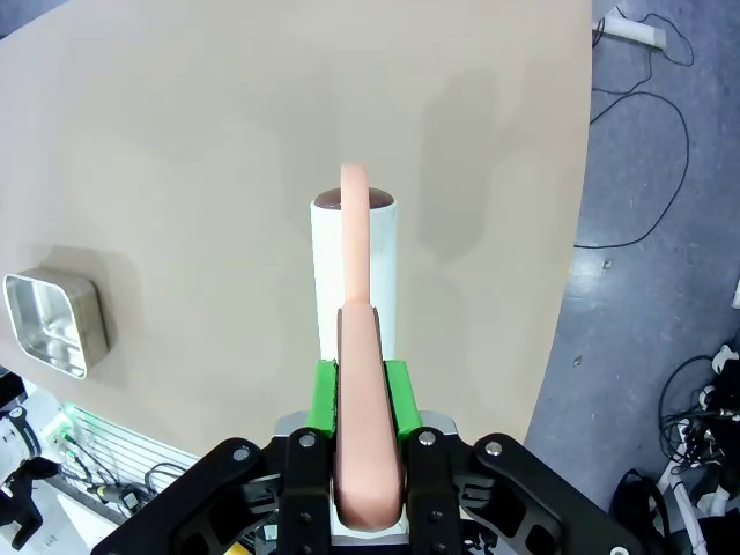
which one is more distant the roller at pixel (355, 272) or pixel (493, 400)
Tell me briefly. The more distant is pixel (493, 400).
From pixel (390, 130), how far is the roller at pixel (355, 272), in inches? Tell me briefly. About 7.4 in, straight-line.
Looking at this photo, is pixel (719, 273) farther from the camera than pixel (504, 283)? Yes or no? yes
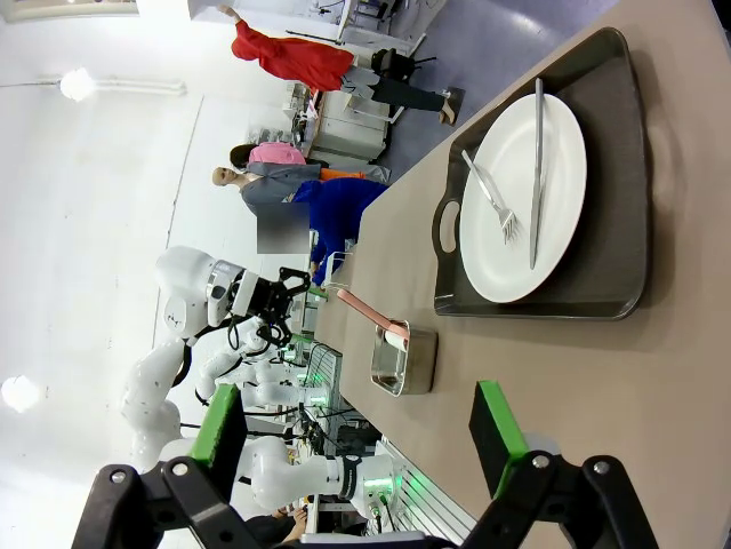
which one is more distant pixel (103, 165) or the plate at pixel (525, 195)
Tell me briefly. The more distant is pixel (103, 165).
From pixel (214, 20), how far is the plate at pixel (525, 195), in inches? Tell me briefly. About 175.5 in, straight-line.
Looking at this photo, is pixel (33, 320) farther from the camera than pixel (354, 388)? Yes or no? yes
